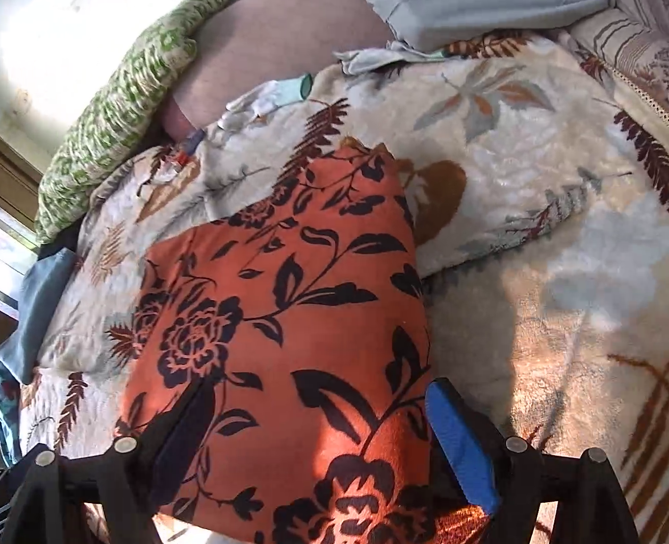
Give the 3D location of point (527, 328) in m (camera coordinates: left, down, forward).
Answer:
(-0.116, 0.032, 0.160)

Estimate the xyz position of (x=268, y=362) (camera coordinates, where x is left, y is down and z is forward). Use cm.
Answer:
(3.5, 4.8, 16.1)

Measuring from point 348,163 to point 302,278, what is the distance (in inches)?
4.15

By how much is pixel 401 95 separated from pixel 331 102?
0.325ft

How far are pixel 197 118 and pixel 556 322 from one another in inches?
25.54

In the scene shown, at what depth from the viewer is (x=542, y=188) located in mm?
200

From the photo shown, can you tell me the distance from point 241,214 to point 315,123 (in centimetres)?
18.6

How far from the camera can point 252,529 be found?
11.1 cm

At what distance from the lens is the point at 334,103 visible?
0.381 m

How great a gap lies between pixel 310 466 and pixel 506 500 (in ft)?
0.310

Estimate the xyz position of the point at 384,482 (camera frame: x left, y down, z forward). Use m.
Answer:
(-0.022, 0.087, 0.108)

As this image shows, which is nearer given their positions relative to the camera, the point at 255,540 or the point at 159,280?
the point at 255,540

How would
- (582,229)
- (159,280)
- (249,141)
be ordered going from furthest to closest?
1. (249,141)
2. (159,280)
3. (582,229)

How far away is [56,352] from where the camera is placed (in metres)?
0.389

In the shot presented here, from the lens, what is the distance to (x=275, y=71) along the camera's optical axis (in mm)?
450

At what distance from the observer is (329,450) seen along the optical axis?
0.122m

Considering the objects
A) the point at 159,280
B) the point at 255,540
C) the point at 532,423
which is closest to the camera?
the point at 255,540

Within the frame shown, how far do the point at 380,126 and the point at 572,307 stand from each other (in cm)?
26.4

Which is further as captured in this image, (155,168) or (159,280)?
(155,168)

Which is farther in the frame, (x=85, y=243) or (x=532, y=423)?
(x=85, y=243)

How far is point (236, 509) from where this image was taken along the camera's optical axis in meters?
0.121

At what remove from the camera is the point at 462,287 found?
194 mm

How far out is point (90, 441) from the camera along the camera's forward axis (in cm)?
24.6
